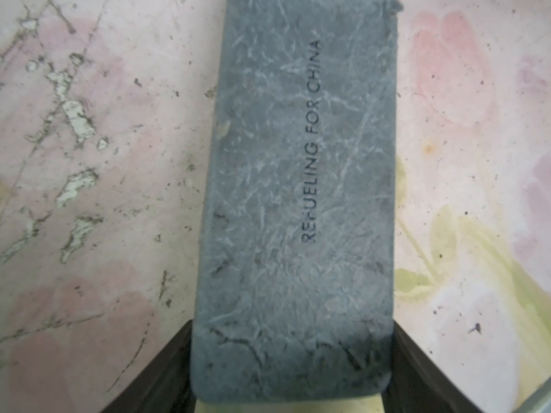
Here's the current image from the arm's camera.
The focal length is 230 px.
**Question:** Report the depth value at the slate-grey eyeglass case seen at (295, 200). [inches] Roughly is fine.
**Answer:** roughly 3 inches

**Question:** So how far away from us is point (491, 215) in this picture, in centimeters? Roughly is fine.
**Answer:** roughly 12 centimeters

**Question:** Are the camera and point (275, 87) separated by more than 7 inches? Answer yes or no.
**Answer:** no

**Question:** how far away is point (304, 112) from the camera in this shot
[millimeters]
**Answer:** roughly 77 millimeters

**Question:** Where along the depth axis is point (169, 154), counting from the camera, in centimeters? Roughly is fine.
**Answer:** roughly 10 centimeters

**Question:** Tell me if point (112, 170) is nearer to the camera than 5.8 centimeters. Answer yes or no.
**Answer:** no

